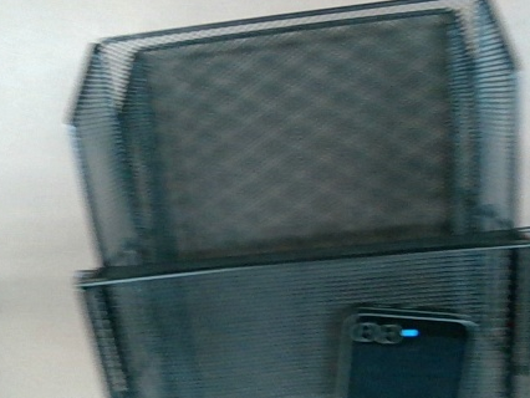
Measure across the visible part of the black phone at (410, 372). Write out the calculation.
Physical size ~ 7.0 cm
Edges: (340, 367), (463, 377)
Size in pixels = sqrt((463 - 340)**2 + (377 - 367)**2) = 123 px
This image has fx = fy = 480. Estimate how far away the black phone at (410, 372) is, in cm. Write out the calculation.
Depth = focal length * physical size / size in pixels = 480 * 7.0 / 123 = 27.3 cm
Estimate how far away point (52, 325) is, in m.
0.45
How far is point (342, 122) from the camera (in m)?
0.38
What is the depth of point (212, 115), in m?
0.39
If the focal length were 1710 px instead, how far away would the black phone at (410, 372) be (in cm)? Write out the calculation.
Depth = focal length * physical size / size in pixels = 1710 * 7.0 / 123 = 97.3 cm
